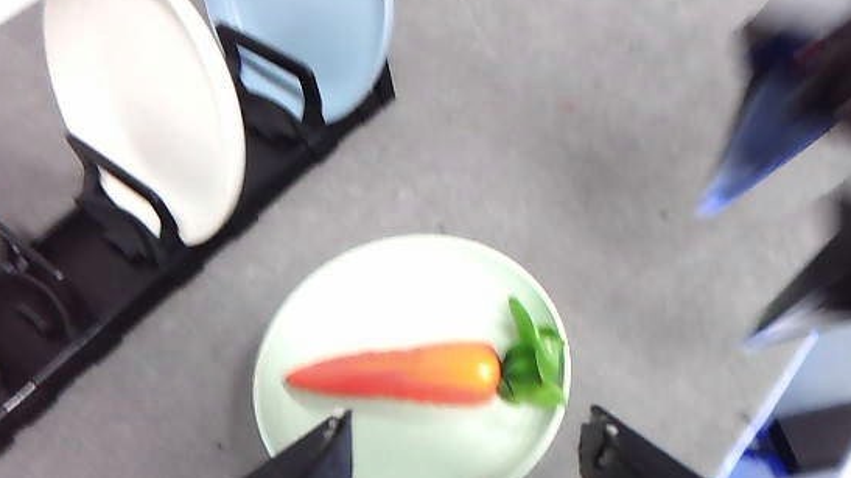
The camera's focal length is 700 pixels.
Q: How far does the arm still need to advance before the fingertips are even with the carrot seen at <442, 372>?
(1) 58.5 in
(2) 18.7 in
(3) 10.6 in
(4) 33.1 in
A: 3
Q: Is the carrot seen at <442, 372> left or right of the robot hand?
(1) right
(2) left
A: 2
